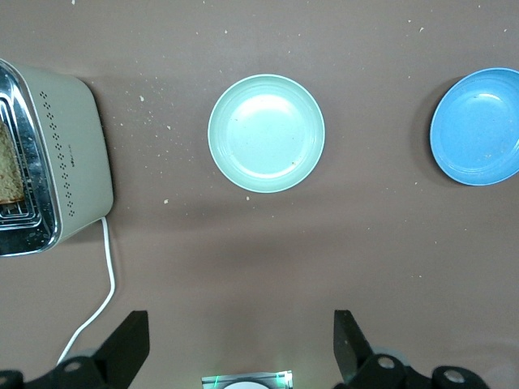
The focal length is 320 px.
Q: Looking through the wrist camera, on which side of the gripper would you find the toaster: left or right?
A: left
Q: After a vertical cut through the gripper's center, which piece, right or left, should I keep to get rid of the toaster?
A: right
